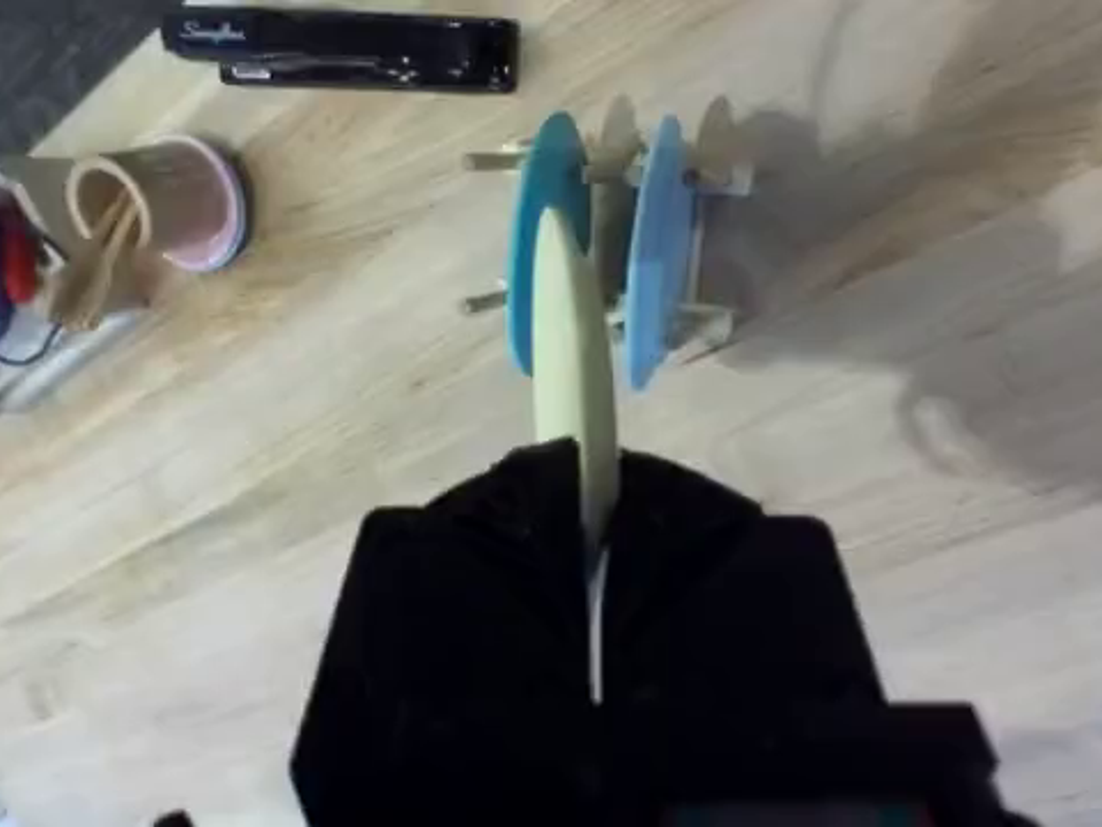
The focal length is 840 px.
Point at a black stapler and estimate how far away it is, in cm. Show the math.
Location: (340, 47)
Endpoints: (163, 43), (518, 56)
Size in pixels = √((518 − 163)² + (56 − 43)²) = 355 px
True size ≈ 18.1 cm
Depth = focal length × true size / size in pixels = 840 × 18.1 / 355 = 42.8 cm
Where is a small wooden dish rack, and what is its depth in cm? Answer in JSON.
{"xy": [696, 322], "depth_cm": 41.2}
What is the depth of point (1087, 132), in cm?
33.9
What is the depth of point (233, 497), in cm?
57.2
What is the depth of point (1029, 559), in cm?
38.9
